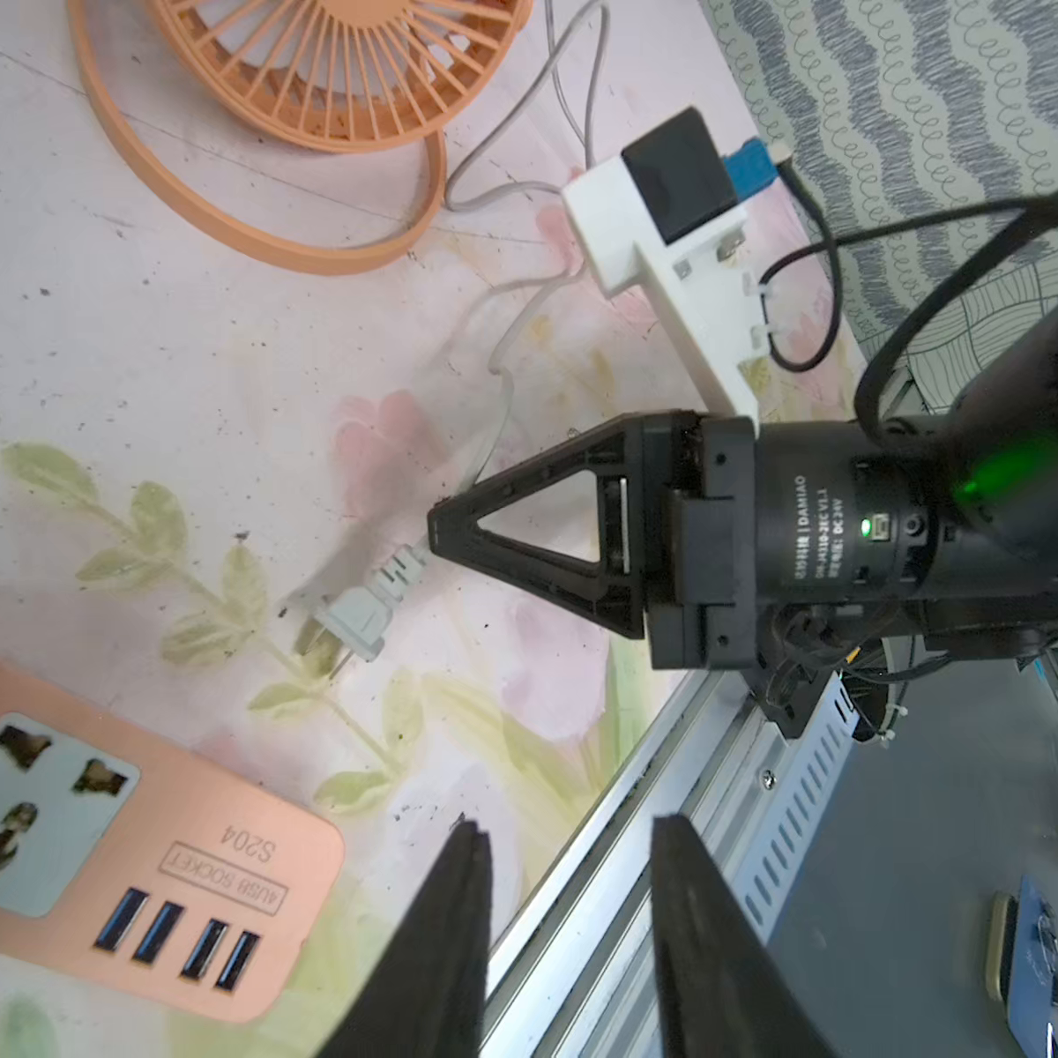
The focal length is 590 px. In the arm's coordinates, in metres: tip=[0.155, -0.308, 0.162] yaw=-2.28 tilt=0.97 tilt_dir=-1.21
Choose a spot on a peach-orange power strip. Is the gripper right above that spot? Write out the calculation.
Peach-orange power strip: pixel (11, 804)
Spot straight below the gripper: (326, 791)
Offset right in the picture ≈ -0.081 m
Offset up in the picture ≈ 0.002 m
Picture right, in the arm's axes = (cos(yaw), sin(yaw)) = (cos(-2.28), sin(-2.28)) = (-0.651, -0.759)
Picture up, in the arm's axes = (-sin(yaw), cos(yaw)) = (0.759, -0.651)
Move = offset right · picture right + offset up · picture up = -0.081 · (-0.651, -0.759) + 0.002 · (0.759, -0.651) = (0.054, 0.060) m
New position = tip + move = (0.155, -0.308) + (0.054, 0.060) = (0.209, -0.248) m
Length of the move = √(0.054² + 0.060²) = 0.081 m
Lined up (within 0.02 m)? 0.081 ≥ 0.02, so no
